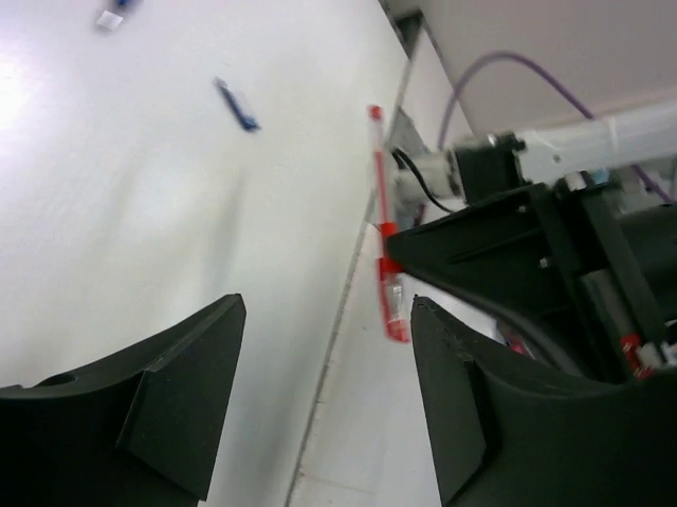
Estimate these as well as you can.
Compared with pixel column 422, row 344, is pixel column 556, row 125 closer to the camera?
no
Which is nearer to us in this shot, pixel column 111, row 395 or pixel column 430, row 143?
pixel column 111, row 395
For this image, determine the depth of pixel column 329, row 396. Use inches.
16.6
